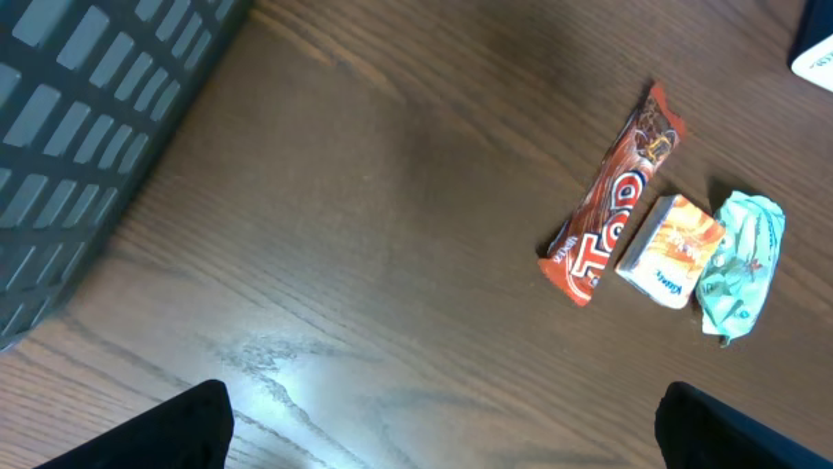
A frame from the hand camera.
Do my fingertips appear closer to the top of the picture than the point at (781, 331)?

No

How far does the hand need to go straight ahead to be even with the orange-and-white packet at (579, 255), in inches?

8.8 in

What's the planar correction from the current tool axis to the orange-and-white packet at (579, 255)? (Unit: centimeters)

Right 10.1 cm and down 7.7 cm

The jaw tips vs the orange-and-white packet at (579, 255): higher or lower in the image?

Lower

